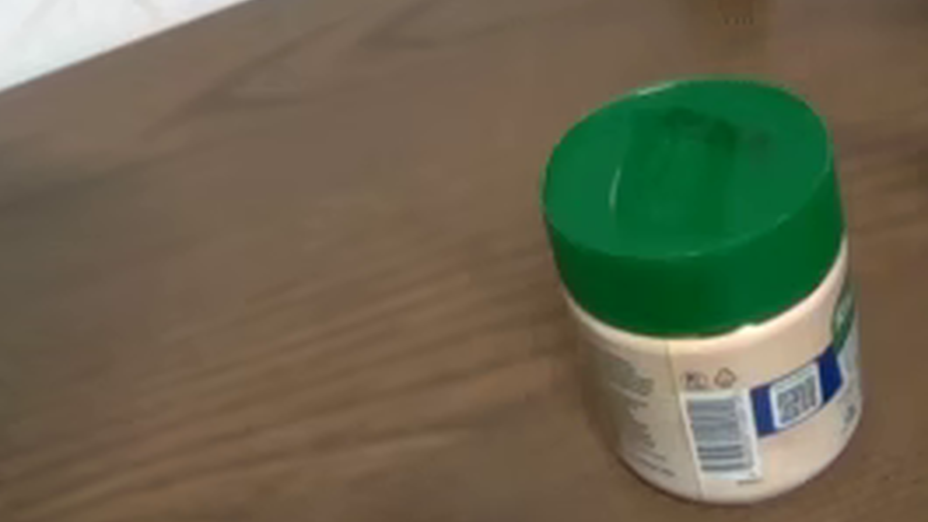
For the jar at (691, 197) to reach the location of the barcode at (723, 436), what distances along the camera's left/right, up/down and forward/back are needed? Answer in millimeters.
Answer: right 10 millimeters, down 55 millimeters, forward 14 millimeters
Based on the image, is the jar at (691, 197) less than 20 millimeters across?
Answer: nope
